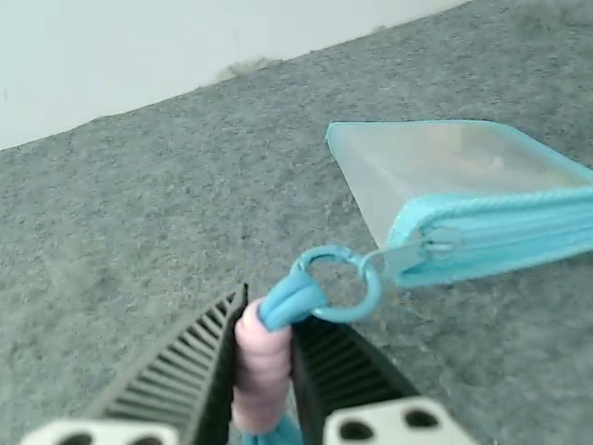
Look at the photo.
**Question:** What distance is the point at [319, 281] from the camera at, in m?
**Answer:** Around 0.244m.

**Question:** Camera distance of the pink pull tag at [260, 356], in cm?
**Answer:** Around 10.6cm.

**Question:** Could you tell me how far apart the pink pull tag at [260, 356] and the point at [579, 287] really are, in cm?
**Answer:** Around 18.6cm.

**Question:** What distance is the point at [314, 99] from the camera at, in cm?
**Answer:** Around 37.7cm.

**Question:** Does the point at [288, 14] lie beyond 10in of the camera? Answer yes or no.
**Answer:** Yes.

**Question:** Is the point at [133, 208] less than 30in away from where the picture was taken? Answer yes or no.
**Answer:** Yes.

